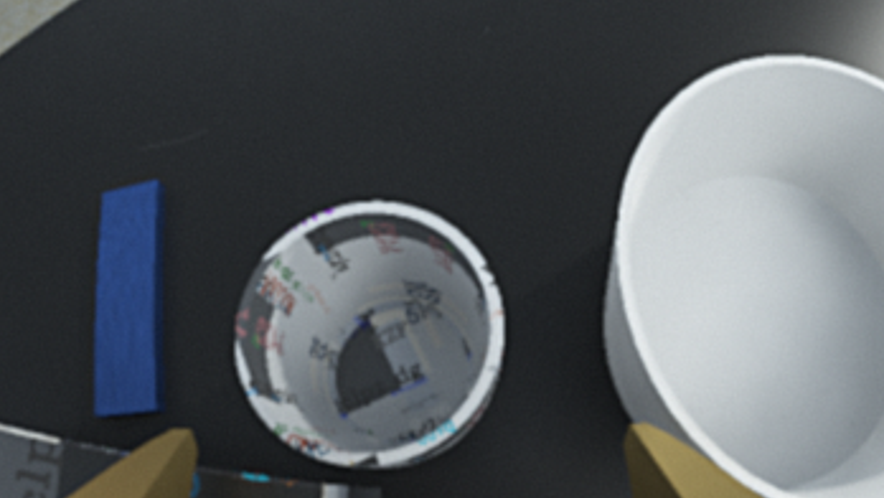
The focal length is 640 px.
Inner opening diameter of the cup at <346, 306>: 6.6 centimeters
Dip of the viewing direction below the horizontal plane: 68 degrees
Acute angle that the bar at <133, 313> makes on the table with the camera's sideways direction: 81 degrees
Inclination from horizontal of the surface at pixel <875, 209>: 84 degrees
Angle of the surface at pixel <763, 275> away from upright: 90 degrees
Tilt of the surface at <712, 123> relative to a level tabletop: 84 degrees
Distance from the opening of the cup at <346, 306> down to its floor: 6.5 centimeters
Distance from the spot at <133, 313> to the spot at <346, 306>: 9.3 centimeters
